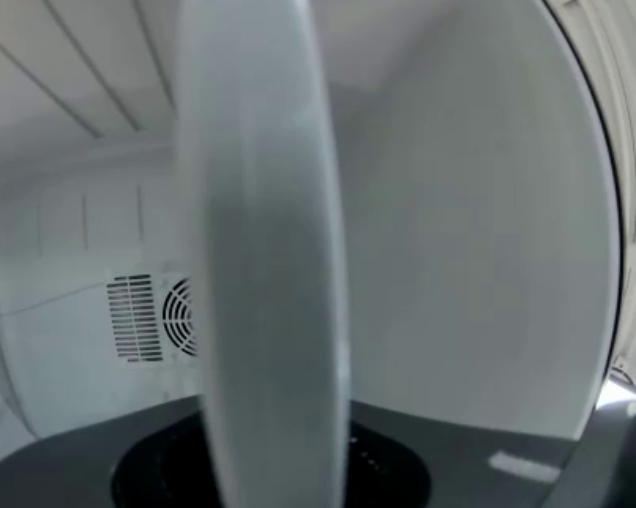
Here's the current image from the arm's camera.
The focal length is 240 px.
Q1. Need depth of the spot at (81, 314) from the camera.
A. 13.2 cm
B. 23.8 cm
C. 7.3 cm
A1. A.

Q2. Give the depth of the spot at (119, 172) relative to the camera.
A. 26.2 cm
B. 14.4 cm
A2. B.

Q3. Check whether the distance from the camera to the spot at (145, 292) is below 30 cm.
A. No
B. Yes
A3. B.

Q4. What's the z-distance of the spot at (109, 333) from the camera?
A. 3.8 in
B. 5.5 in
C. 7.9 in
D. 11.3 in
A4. B.

